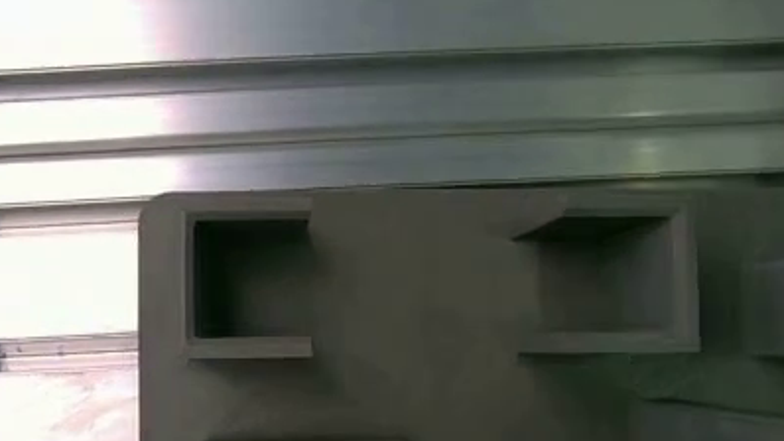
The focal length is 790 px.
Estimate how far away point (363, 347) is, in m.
0.23
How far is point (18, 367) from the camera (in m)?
0.23
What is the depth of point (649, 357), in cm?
22.6
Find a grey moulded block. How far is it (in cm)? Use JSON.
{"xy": [617, 254], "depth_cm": 21.8}
